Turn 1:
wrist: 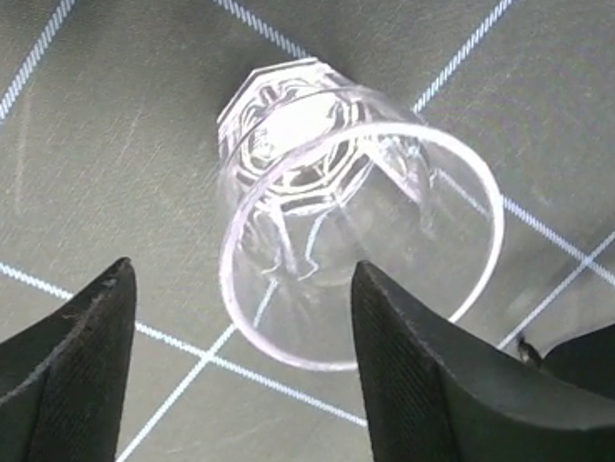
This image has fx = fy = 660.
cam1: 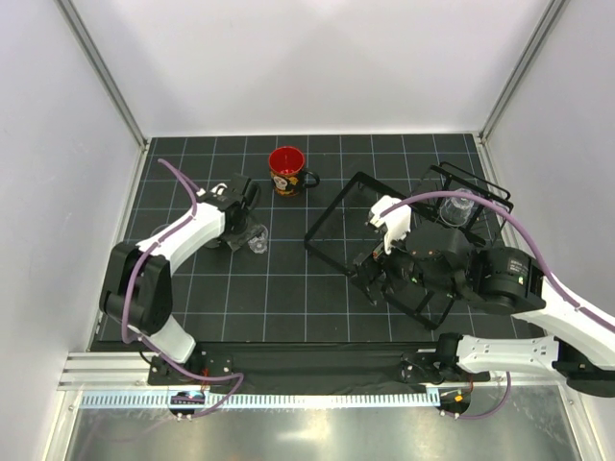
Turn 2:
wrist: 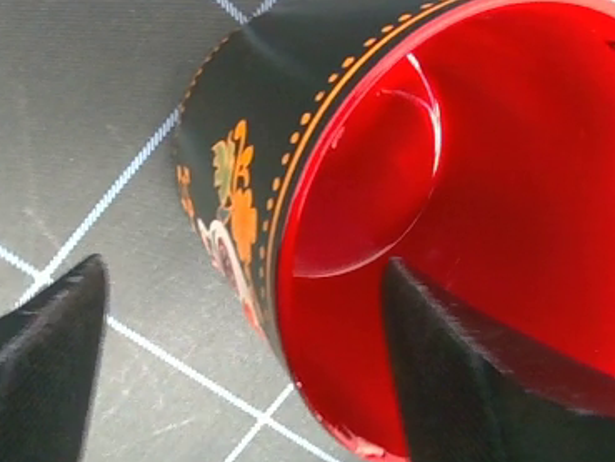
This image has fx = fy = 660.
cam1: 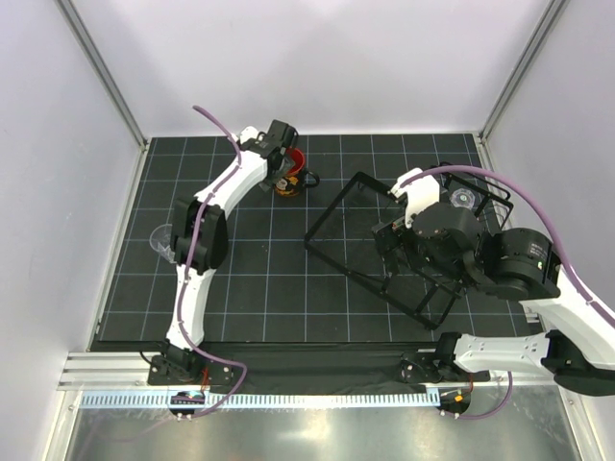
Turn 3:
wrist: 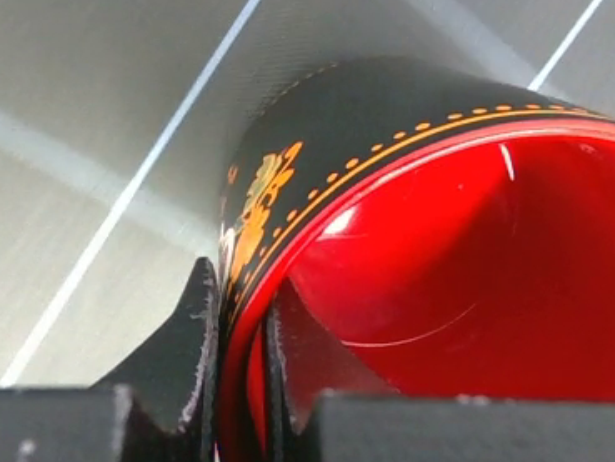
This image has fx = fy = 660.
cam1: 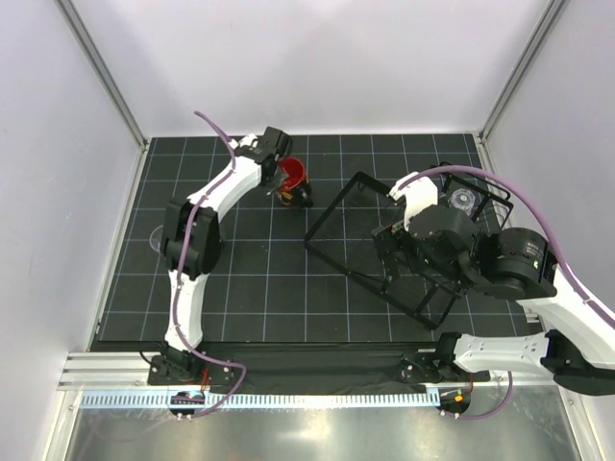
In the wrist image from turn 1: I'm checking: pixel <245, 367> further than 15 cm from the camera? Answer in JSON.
{"value": true}
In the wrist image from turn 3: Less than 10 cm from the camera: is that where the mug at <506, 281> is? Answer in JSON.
{"value": false}
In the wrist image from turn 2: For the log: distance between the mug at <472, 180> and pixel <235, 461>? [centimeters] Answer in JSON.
{"value_cm": 14.3}
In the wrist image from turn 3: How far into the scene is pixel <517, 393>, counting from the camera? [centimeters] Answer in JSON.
{"value_cm": 17.1}
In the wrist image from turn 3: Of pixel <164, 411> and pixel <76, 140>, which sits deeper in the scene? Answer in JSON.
{"value": "pixel <76, 140>"}
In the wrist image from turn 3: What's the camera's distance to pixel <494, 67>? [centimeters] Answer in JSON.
{"value_cm": 23.5}
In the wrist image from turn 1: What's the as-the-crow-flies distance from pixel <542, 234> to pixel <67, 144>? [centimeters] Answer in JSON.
{"value_cm": 17.1}
